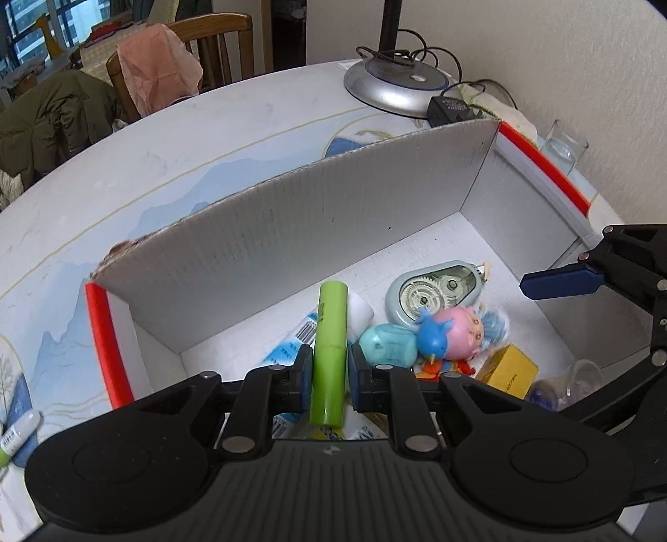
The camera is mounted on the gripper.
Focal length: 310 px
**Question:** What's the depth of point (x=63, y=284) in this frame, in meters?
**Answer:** Around 0.22 m.

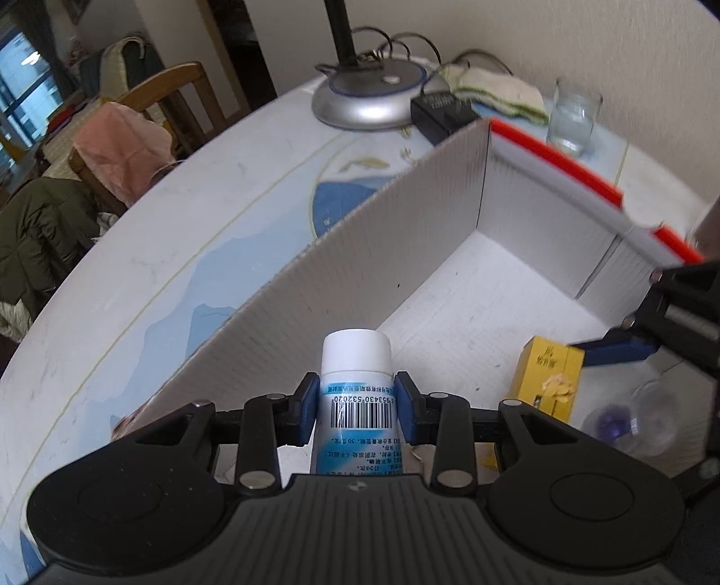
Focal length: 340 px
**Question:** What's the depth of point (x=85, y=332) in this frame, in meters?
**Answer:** Around 0.29 m.

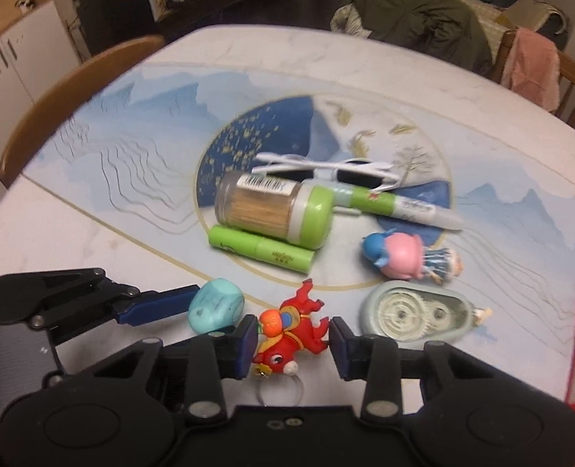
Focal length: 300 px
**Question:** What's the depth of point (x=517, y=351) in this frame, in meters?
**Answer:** Around 0.17 m.

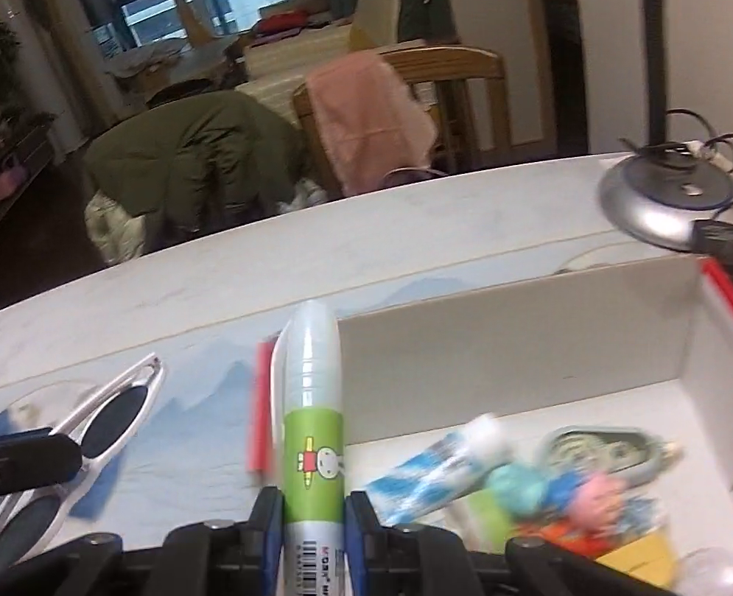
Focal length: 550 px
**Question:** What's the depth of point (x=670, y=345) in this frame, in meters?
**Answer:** Around 0.33 m.

